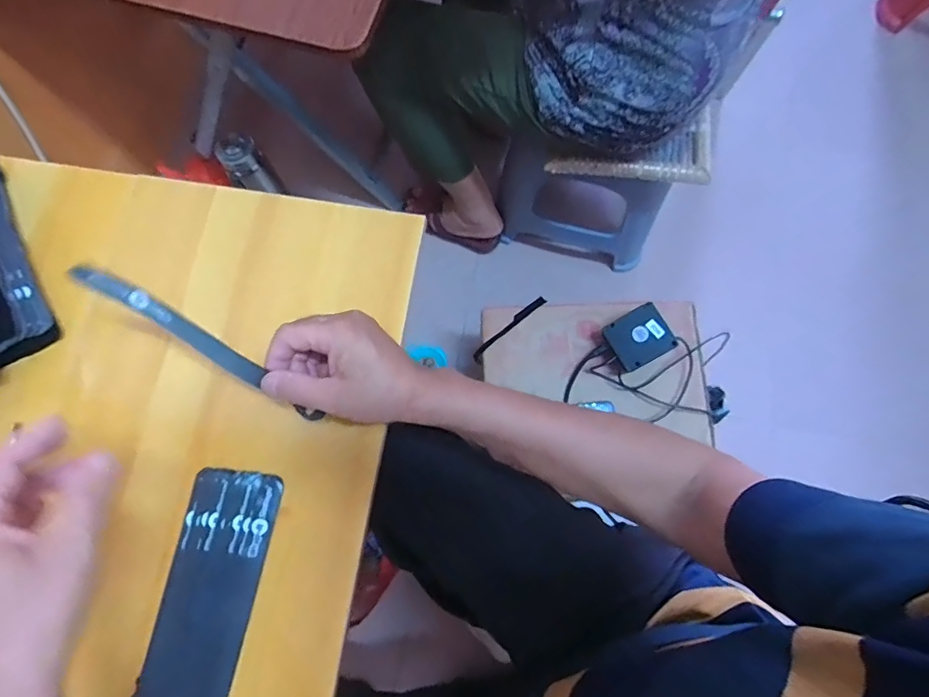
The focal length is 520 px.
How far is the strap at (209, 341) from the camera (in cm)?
38.8
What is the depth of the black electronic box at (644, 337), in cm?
70.6
